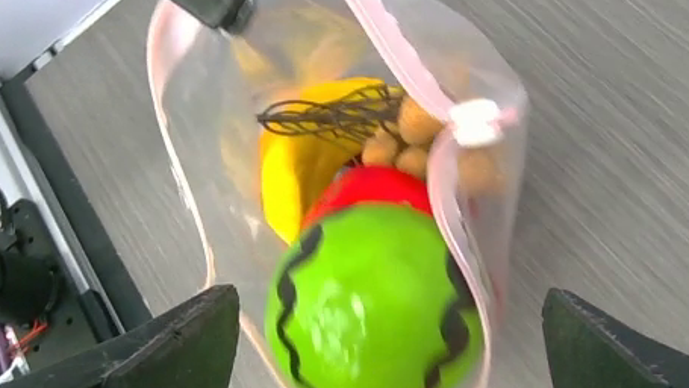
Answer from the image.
How far does the hand need to go straight ahead to be even with the red round fruit at (364,184) (millimetres)? Digits only. Answer: 80
sideways offset the red round fruit at (364,184) vs gripper
I need it in millimetres. Digits only. Positive means right. Answer: -11
Depth reading at the green round fruit at (374,334) (millimetres)? Digits only. Answer: 195
Give me the side offset to the green round fruit at (374,334), measured from the fingertips. I need it in millimetres. Digits only. Count right as positive. Answer: -5
